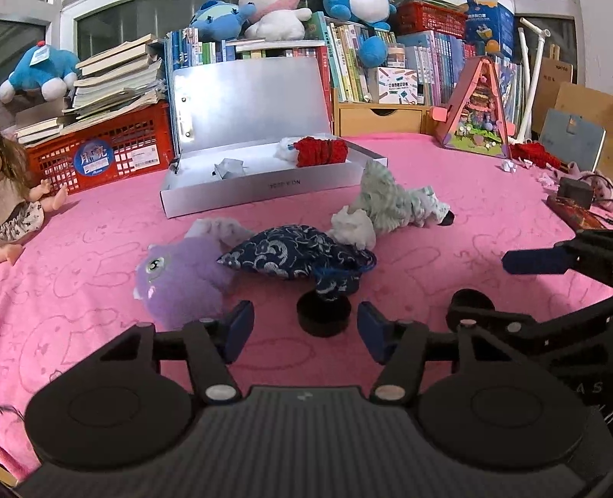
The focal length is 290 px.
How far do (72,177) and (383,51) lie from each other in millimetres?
783

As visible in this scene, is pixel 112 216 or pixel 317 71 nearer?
pixel 112 216

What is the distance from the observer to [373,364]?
0.15 meters

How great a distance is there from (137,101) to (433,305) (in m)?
0.52

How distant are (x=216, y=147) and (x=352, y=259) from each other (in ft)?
1.35

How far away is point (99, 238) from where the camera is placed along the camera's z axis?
286 millimetres

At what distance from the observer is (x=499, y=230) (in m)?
0.27

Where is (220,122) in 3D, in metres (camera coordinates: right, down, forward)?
(-0.169, -0.236, 0.517)

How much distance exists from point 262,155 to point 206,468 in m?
0.52

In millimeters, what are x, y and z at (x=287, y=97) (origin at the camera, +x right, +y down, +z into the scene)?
(-39, -305, 551)

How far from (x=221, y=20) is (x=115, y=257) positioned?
564 millimetres

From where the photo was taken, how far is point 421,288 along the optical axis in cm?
19.8

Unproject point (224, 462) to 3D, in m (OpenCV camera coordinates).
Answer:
(-0.015, 0.040, 0.039)

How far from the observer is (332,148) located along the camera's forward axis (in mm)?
427

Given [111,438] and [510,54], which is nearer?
[111,438]

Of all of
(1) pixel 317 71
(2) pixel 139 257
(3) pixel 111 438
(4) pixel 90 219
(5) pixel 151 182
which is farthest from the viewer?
(1) pixel 317 71

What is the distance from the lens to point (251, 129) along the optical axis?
1.776ft

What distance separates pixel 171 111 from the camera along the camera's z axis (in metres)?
0.49

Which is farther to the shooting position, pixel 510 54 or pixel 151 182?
pixel 510 54

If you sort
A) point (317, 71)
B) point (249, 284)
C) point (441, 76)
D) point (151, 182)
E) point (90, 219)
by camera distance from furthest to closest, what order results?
point (441, 76)
point (317, 71)
point (151, 182)
point (90, 219)
point (249, 284)

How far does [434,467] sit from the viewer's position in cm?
3.5

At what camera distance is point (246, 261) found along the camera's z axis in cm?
18.6

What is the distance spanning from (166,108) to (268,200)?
1.141 feet
